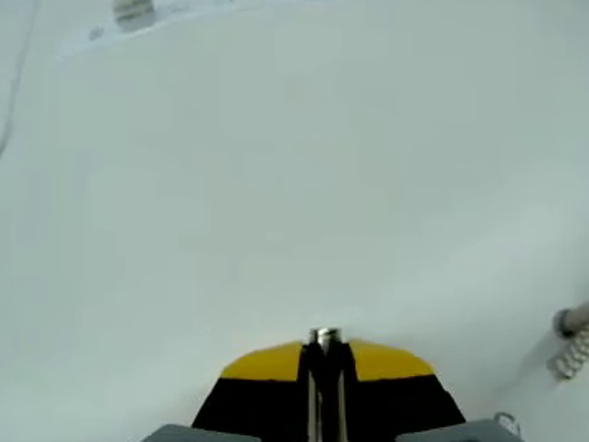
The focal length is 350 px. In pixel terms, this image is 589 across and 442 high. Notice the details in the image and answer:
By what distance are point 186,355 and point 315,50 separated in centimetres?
21.4

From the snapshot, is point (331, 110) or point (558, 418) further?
point (331, 110)

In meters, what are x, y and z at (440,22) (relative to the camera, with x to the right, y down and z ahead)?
(0.135, -0.184, 0.267)

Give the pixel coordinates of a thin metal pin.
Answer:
(326, 411)

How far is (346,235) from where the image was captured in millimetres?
164

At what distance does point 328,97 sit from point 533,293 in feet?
0.547

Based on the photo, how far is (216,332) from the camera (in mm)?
141

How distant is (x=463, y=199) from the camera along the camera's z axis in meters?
0.174

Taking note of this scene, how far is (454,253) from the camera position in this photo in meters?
0.160

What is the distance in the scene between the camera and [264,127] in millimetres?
194

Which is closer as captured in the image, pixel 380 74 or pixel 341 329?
pixel 341 329

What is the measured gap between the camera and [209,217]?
166 mm

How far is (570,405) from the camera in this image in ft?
0.385

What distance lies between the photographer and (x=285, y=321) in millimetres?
144

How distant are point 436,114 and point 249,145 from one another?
0.398 feet

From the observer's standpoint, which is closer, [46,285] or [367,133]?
[46,285]

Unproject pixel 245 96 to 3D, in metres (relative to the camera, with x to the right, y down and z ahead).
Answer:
(-0.031, -0.077, 0.206)
